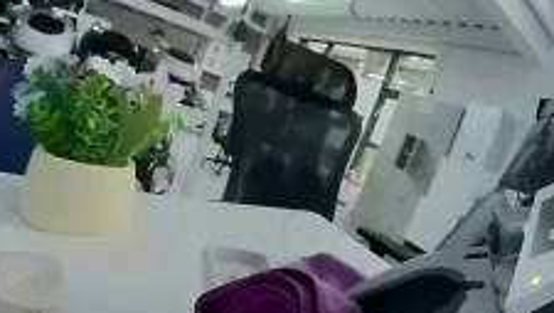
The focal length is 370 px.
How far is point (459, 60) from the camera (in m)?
3.97
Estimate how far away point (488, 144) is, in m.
3.37
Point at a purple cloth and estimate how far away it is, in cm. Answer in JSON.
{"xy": [291, 304], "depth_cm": 18.5}
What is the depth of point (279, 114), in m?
1.21
